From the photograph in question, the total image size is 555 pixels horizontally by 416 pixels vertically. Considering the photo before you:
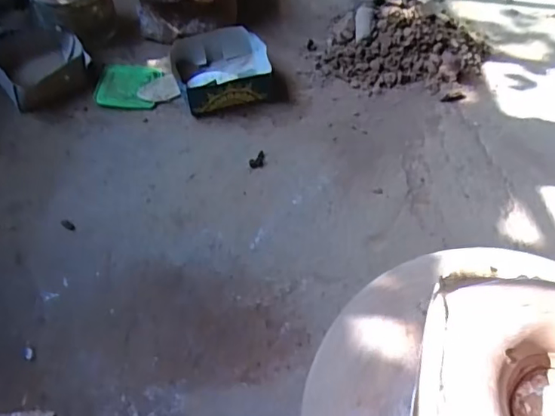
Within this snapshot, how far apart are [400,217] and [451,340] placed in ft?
1.828

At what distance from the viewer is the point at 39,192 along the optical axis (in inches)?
38.79

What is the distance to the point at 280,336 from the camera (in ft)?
2.669

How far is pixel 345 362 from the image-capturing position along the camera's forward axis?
1.666 ft

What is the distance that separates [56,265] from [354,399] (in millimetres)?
606

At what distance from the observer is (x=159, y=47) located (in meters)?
1.233

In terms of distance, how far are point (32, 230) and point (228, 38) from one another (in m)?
0.586

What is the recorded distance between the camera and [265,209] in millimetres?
964

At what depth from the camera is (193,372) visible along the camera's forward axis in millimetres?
783

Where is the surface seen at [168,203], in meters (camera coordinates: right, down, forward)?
(-0.202, -0.008, 0.968)

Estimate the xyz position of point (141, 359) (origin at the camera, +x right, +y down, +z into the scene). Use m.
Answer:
(-0.205, 0.228, 0.788)

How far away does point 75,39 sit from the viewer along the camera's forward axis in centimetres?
117.3

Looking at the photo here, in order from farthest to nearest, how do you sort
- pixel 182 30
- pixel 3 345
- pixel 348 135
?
pixel 182 30, pixel 348 135, pixel 3 345

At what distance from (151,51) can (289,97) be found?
14.15 inches

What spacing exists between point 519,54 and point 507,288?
96.2cm

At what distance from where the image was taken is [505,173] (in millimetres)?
1019

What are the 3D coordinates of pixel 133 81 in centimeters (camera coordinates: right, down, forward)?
(-31.5, -27.8, 114.8)

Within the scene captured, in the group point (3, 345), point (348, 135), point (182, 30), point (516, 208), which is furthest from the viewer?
point (182, 30)

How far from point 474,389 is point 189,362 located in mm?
504

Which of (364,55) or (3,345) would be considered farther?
(364,55)

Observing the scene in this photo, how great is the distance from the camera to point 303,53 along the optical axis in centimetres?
122.1

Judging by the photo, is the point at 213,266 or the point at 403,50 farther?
the point at 403,50
